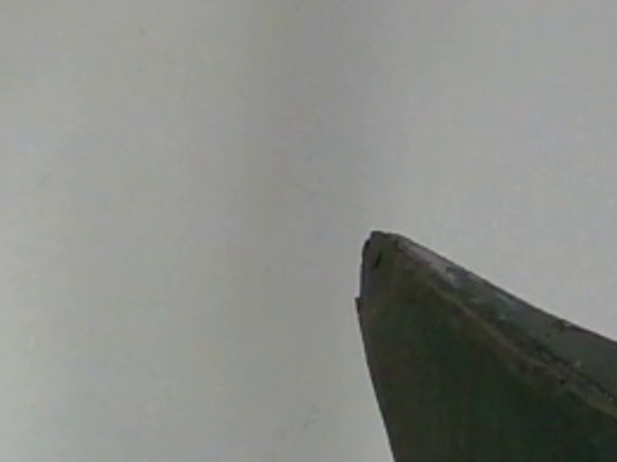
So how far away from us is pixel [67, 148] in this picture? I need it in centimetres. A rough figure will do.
I'd estimate 39 cm.
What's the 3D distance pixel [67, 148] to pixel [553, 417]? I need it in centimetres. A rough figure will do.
About 31 cm, straight-line.
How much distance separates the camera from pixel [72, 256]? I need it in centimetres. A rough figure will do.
Pixel [72, 256] sits about 38 cm away.
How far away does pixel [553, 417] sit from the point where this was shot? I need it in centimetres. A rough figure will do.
It's roughly 10 cm from the lens.
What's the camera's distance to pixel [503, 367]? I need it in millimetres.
Around 110 mm.
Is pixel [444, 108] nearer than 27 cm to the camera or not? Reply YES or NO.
NO
